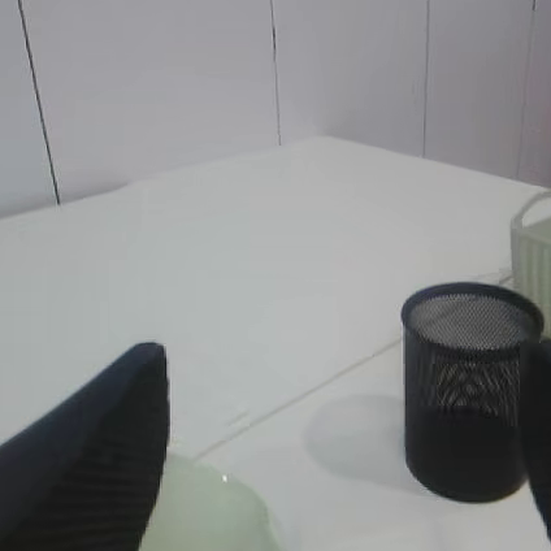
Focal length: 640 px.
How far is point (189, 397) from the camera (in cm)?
48.1
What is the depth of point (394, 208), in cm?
84.0
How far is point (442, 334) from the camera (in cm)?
40.9
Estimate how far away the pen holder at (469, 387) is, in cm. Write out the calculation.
True span ≈ 13.0 cm
Opposite edges: (472, 283), (472, 503)
Apparent span = 503 - 283 = 220 px
Depth = focal length * true span / apparent span = 640 * 13.0 / 220 = 37.8 cm
